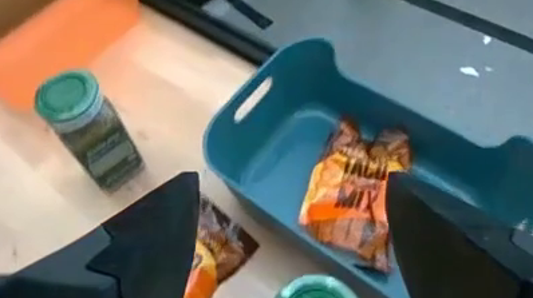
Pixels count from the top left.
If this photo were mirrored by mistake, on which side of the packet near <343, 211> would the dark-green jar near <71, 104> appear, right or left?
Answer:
right
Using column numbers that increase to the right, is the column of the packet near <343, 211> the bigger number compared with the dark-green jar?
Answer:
yes
